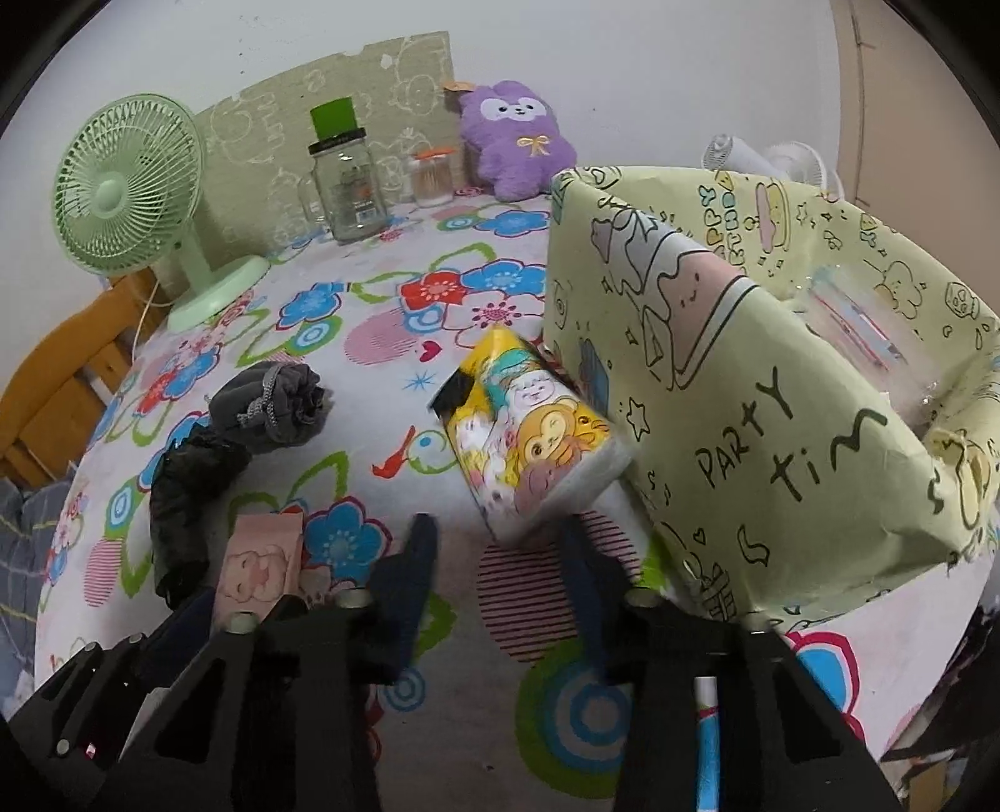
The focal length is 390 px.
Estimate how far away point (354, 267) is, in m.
0.343
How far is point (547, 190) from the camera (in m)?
0.427
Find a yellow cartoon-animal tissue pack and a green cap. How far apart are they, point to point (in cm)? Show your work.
Yellow cartoon-animal tissue pack: at (536, 455), depth ≈ 11.1 cm
Green cap: at (335, 117), depth ≈ 29.8 cm
Difference across the image ≈ 40.7 cm
Depth difference = 29.8 - 11.1 = 18.7 cm
Straight-line distance = sqrt(difference across the image^2 + depth difference^2) = sqrt(40.7^2 + 18.7^2) = 44.8 cm
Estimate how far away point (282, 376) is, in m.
0.167
